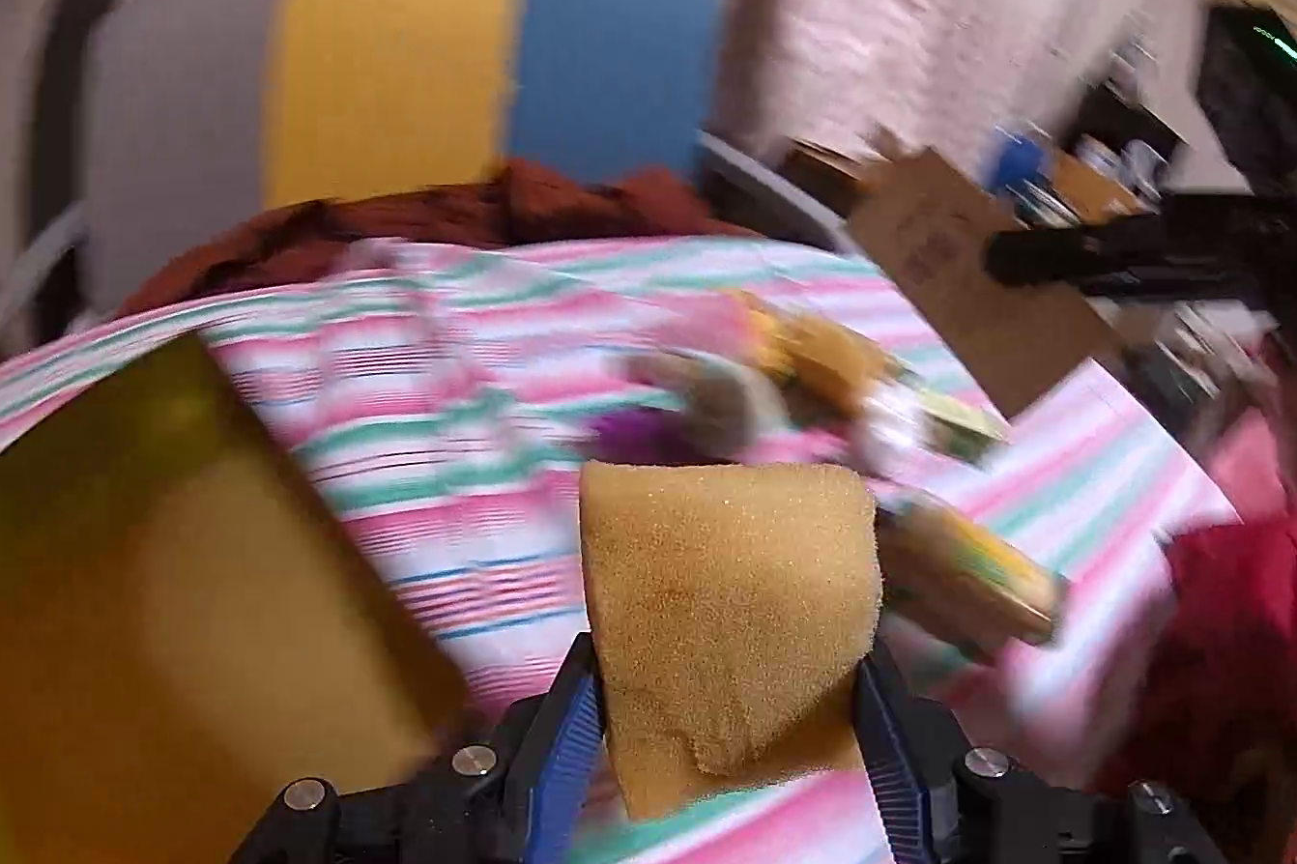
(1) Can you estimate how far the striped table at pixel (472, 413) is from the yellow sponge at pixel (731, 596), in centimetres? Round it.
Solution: Somewhere around 24 centimetres.
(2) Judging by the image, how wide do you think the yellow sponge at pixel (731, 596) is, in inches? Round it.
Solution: Around 2 inches, I'd say.
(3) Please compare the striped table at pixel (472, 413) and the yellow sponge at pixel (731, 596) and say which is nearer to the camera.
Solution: The nearer one is the yellow sponge.
